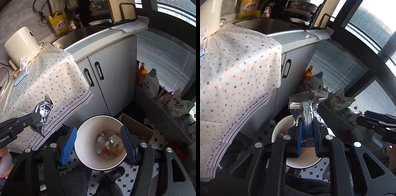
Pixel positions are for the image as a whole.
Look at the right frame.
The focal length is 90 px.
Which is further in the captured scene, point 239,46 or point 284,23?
point 284,23

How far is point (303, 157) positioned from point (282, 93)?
0.438 m

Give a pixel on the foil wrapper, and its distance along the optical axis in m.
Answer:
[307, 108], 0.123 m

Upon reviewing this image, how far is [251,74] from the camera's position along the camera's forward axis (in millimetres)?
220

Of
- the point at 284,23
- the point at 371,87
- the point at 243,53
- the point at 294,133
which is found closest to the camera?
the point at 294,133

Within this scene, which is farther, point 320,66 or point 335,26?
point 320,66

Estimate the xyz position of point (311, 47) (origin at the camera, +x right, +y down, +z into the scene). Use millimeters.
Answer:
(75, -296, 486)

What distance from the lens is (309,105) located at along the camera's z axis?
0.417 feet

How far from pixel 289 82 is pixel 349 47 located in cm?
51.5

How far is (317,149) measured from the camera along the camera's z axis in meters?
0.069

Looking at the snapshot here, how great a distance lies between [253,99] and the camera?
0.307m

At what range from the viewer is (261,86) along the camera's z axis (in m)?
0.300

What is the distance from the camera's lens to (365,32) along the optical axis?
38.8 cm

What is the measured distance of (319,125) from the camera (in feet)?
0.323

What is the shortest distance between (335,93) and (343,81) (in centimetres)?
13.4

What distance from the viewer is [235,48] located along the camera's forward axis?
18.7cm

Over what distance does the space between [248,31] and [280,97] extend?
1.675ft

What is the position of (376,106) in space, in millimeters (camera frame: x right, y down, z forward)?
(764, 90, 661)
